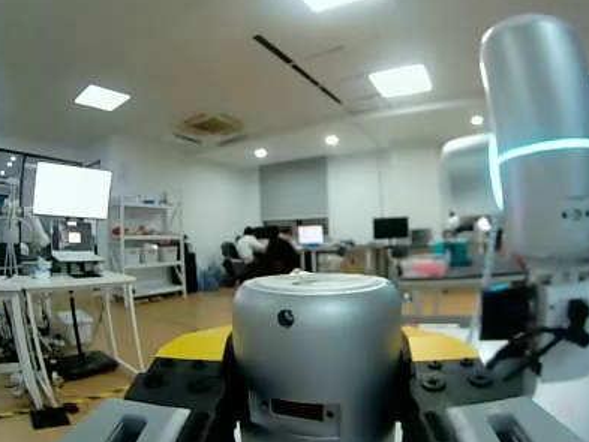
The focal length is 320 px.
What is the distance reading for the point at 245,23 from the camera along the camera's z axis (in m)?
2.159

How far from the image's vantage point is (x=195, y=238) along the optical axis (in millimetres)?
5525

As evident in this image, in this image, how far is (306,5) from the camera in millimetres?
1965

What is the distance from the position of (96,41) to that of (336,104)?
9.508 feet

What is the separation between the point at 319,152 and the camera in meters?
5.663

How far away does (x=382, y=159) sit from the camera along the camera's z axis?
5320mm

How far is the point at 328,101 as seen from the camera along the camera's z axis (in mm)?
3736

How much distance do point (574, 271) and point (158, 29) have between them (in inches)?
112.35

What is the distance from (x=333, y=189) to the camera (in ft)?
18.638

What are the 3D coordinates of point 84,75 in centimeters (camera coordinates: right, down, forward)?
(-229.9, -147.1, 259.5)

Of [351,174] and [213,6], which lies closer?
[213,6]

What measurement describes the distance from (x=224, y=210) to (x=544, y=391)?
5.994 meters

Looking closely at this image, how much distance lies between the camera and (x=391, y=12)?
1.996m

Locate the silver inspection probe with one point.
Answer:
[316,423]

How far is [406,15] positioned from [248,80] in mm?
1801

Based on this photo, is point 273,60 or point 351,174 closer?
point 273,60

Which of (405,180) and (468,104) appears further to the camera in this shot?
(405,180)

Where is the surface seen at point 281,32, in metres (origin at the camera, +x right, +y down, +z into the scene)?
(-0.142, -1.563, 2.312)
